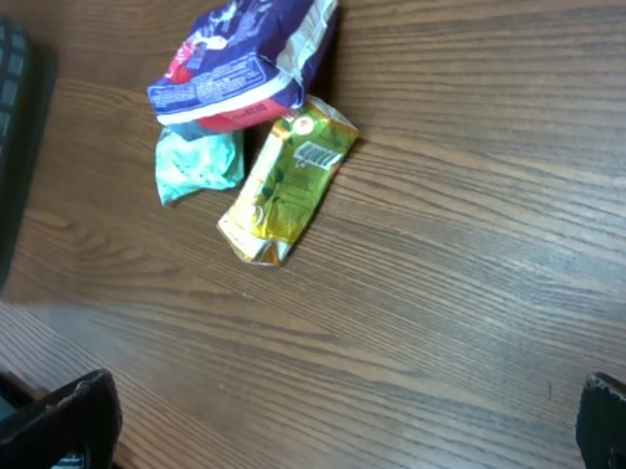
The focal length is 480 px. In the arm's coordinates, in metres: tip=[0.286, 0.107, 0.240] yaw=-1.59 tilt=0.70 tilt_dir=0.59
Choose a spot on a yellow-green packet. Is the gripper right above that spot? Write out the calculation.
Yellow-green packet: pixel (312, 135)
Where the gripper would land: (508, 318)
Gap right in the image ≈ -0.129 m
Gap up in the image ≈ 0.130 m
Image right, in the arm's axes = (cos(yaw), sin(yaw)) = (cos(-1.59), sin(-1.59)) = (-0.019, -1.000)
Image up, in the arm's axes = (-sin(yaw), cos(yaw)) = (1.000, -0.019)
Move = gap right · image right + gap up · image up = -0.129 · (-0.019, -1.000) + 0.130 · (1.000, -0.019) = (0.132, 0.127) m
Goal = tip + move = (0.286, 0.107) + (0.132, 0.127) = (0.418, 0.234) m
Length of the move = √(0.132² + 0.127²) = 0.183 m
Lined up (within 0.02 m)? 0.183 ≥ 0.02, so no
